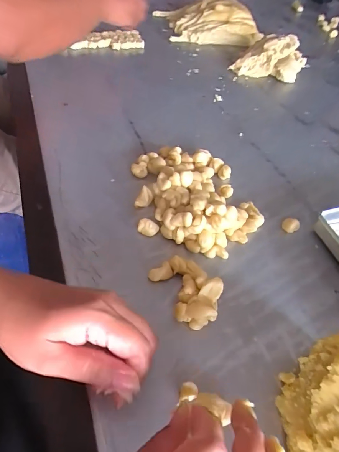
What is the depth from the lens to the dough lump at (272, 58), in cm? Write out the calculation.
Edges: (228, 69), (306, 58)
Actual span across the view ≈ 17.5 cm
Apparent span = sqrt((306 - 228)^2 + (69 - 58)^2) = 79 px
Focal length ≈ 310 px
Distance = focal length * actual span / apparent span = 310 * 17.5 / 79 = 68.7 cm
